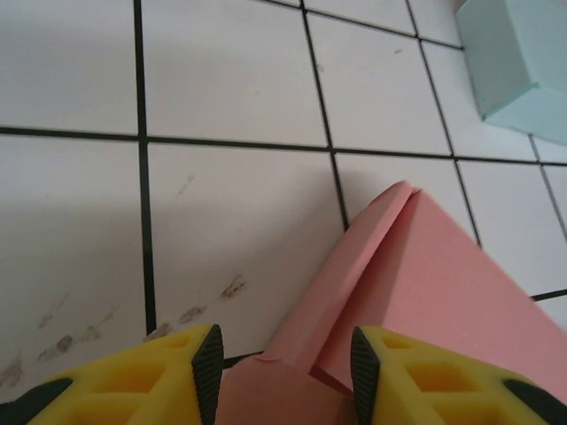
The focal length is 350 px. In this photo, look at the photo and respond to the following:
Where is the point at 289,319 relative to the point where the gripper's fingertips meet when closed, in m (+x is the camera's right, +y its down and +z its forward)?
(0.002, 0.012, 0.061)

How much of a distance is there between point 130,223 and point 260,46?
12.5 cm

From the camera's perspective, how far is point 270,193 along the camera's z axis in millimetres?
175

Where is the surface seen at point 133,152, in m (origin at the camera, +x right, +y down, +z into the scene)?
(-0.065, -0.027, 0.153)

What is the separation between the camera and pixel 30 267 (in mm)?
126

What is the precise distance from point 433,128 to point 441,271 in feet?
0.445

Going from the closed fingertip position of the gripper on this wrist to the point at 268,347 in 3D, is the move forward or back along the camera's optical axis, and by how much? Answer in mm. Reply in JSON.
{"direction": "forward", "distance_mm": 56}

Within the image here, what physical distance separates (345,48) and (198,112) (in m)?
0.117

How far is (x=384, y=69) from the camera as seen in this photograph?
23.8 cm

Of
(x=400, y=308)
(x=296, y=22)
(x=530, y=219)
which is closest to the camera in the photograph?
(x=400, y=308)

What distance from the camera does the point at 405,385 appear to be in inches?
2.44

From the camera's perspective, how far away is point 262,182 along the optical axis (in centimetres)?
17.4

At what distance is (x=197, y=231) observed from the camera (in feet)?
0.506

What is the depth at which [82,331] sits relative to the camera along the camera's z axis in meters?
0.126

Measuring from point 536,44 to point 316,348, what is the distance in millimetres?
272

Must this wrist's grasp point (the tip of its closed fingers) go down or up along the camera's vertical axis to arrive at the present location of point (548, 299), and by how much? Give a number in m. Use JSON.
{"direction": "down", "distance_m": 0.024}

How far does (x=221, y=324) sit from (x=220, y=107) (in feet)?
0.345

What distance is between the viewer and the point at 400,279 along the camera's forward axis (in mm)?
128

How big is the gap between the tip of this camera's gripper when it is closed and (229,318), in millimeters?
61

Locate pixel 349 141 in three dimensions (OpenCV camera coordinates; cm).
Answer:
(4.0, -4.3, 20.6)

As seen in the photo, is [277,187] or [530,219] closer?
[277,187]

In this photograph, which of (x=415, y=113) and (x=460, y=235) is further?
(x=415, y=113)

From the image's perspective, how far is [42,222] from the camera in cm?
13.2

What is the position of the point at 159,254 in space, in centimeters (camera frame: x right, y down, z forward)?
(-5.1, 1.7, 14.5)

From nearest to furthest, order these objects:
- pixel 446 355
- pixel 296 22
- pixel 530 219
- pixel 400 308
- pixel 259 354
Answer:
pixel 446 355, pixel 400 308, pixel 259 354, pixel 296 22, pixel 530 219

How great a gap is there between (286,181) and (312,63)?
8.4 centimetres

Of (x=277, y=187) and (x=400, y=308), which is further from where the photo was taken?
(x=277, y=187)
